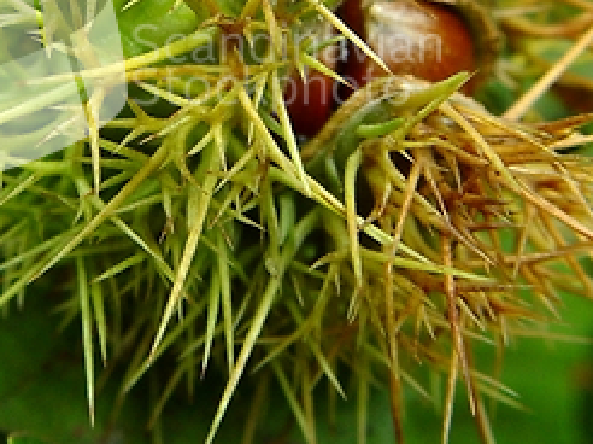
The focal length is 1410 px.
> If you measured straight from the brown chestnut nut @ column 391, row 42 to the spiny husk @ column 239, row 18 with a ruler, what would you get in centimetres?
1.7 cm
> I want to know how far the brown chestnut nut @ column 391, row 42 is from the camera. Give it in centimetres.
The camera is 13.1 cm from the brown chestnut nut @ column 391, row 42.
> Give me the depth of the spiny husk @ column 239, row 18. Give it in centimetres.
Its depth is about 12.3 cm.
